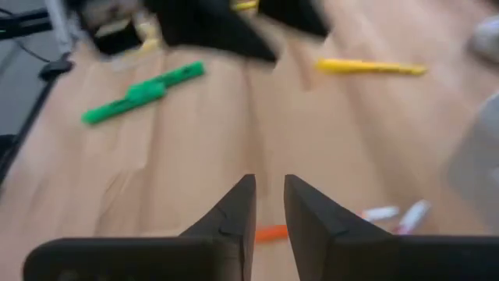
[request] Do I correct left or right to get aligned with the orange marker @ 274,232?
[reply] right
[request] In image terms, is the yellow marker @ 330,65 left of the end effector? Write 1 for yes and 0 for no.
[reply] 0
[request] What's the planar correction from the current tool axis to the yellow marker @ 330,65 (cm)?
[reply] right 10.1 centimetres; up 3.2 centimetres
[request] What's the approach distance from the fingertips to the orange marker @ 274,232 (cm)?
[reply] 9.2 centimetres
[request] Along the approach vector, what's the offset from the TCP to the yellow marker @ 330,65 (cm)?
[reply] 26.2 centimetres
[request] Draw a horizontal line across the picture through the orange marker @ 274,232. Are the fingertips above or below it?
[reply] above
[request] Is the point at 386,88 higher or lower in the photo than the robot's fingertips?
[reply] higher
